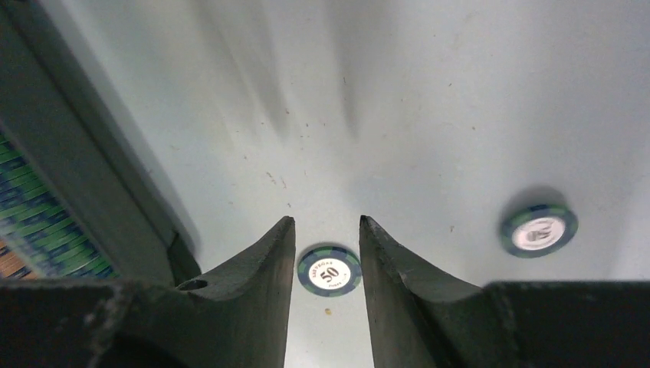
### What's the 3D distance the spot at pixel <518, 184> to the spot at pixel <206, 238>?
0.178 m.

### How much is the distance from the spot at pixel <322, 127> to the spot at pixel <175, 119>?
0.072 m.

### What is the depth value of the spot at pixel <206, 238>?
0.196 m.

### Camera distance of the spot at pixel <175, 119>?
0.160 m.

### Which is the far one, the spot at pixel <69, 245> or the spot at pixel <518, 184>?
The spot at pixel <518, 184>.

